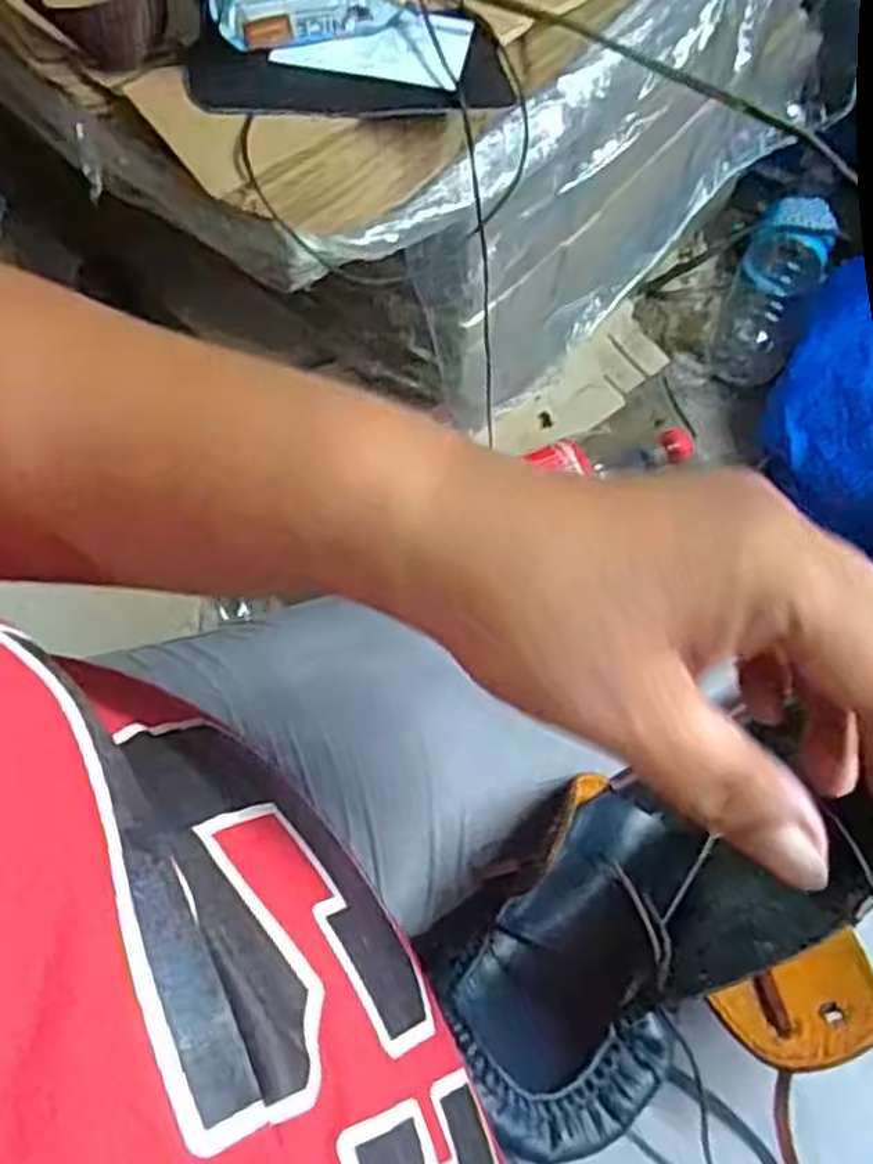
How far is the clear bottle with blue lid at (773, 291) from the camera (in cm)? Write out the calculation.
Opposite edges: (811, 196), (734, 387)
True size ≈ 20.1 cm
Apparent size = √((811 − 734)² + (387 − 196)²) = 206 px
Focal length ≈ 910 px
Distance = focal length × true size ÷ apparent size = 910 × 20.1 ÷ 206 = 88.8 cm
